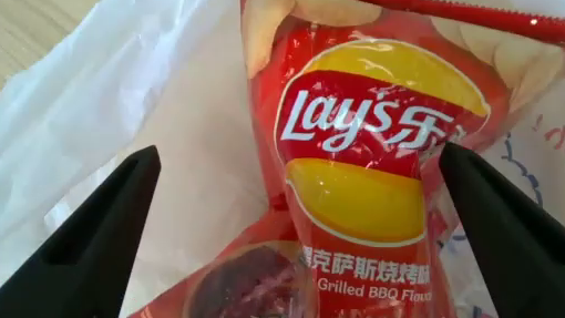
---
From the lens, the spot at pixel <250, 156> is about 7.4 inches away.
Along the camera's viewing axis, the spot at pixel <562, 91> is 6.3 inches out.
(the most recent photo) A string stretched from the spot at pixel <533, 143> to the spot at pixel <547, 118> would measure 0.5 inches.
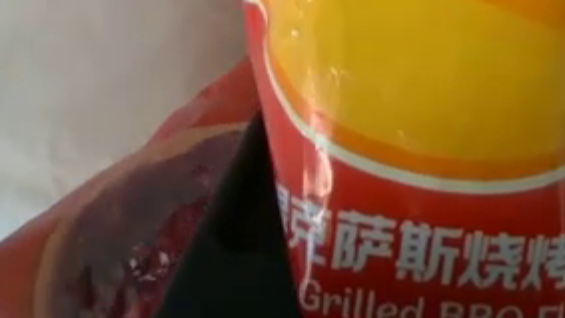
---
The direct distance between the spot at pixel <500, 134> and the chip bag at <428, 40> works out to 0.5 inches.
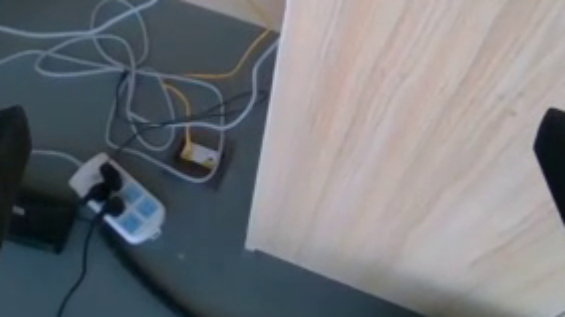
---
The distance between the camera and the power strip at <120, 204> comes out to 41.7 inches.
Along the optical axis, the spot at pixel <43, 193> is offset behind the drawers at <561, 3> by 23.6 inches.
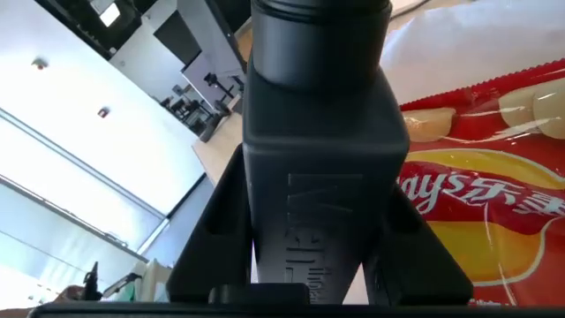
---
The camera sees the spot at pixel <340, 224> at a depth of 3.0 inches.
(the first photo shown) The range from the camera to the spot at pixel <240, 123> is 7.4 inches.
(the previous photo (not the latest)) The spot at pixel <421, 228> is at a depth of 31.4 inches.
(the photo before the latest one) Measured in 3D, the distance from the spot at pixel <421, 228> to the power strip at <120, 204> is 19.5 inches.
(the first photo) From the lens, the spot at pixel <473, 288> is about 7.2 inches away.
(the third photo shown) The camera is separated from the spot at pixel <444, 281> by 35.7 inches.
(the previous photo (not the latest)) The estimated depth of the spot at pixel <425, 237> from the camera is 32.0 inches.
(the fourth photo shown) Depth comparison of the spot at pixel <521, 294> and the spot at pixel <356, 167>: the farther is the spot at pixel <521, 294>.
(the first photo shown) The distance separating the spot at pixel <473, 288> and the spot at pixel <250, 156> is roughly 5.2 inches.
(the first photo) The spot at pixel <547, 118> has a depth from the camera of 6.5 inches.
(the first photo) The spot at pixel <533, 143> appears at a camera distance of 6.6 inches.
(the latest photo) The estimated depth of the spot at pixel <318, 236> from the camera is 3.2 inches.
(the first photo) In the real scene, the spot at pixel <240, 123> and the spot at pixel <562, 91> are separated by 5.9 inches, point to point.
